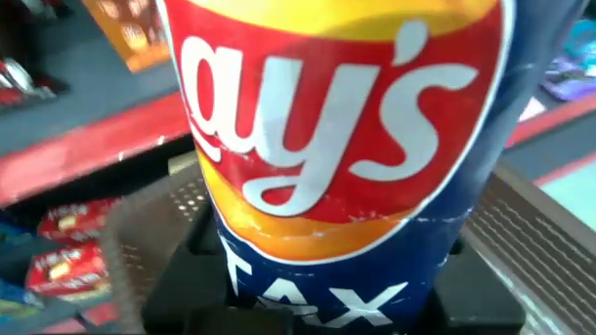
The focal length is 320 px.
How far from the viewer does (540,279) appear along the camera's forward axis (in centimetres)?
30.0

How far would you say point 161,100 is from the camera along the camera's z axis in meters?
0.320

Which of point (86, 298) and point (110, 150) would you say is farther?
point (86, 298)

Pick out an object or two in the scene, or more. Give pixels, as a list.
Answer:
- can (342, 159)

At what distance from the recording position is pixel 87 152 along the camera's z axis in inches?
12.58

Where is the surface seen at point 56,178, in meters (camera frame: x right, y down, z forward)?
(-0.247, 0.011, 0.318)

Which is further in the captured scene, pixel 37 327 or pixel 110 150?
pixel 37 327

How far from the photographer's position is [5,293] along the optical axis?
1.745 ft

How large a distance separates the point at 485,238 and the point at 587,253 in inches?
3.50

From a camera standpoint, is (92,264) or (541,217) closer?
(541,217)

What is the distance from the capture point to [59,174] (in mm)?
318

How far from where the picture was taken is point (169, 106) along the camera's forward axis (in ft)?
1.062

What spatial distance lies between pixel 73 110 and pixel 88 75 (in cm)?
4.7

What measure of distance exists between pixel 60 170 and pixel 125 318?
17.0cm

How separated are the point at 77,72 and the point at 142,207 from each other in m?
0.168

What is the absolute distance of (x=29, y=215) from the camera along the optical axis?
66.8 centimetres

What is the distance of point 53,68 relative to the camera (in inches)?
13.54

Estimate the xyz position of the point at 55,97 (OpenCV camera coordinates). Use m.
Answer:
(-0.255, -0.074, 0.326)
